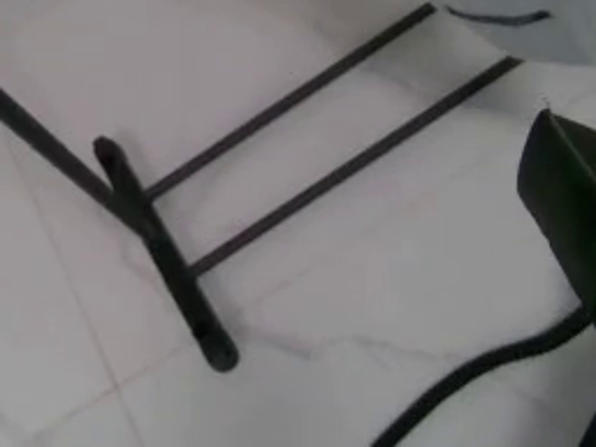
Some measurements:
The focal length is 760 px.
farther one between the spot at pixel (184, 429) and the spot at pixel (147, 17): The spot at pixel (147, 17)
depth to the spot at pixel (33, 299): 111.0 cm
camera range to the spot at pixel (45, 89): 124.7 cm
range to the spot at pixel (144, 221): 102.4 cm
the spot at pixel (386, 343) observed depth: 99.7 cm
